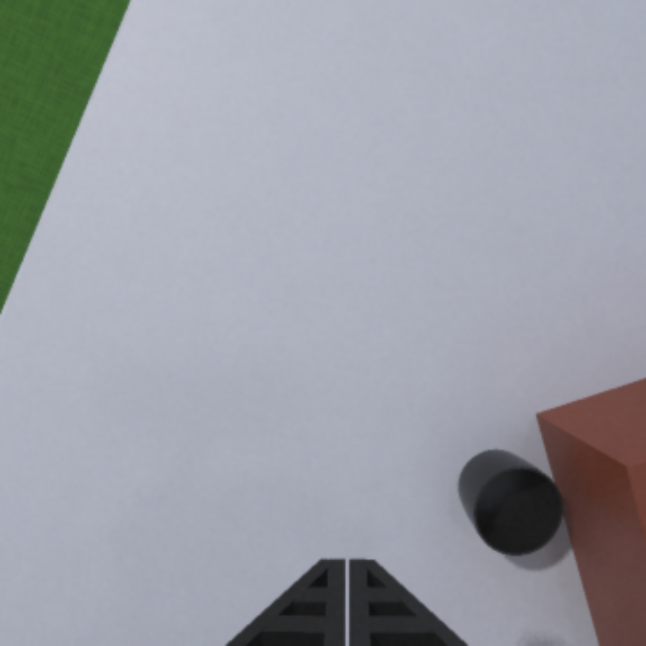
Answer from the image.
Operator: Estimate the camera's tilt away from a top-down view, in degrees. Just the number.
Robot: 5
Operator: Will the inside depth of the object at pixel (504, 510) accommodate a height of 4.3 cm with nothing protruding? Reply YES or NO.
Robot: NO.
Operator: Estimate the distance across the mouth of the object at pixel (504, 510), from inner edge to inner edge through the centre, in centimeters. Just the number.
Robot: 3.6
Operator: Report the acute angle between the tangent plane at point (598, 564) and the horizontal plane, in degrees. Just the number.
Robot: 90
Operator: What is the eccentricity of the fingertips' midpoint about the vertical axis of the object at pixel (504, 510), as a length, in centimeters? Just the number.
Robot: 8.8
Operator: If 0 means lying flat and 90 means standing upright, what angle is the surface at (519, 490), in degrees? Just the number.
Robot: 0
